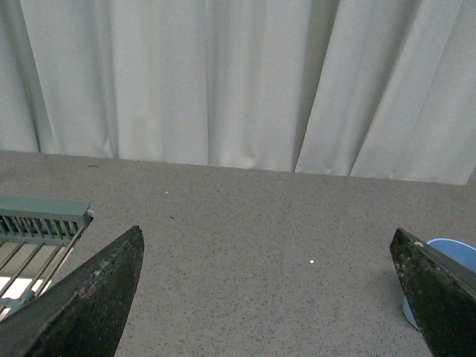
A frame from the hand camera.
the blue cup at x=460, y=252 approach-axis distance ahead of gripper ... 191 mm
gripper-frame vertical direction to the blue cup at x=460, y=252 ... down
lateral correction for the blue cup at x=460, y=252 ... right
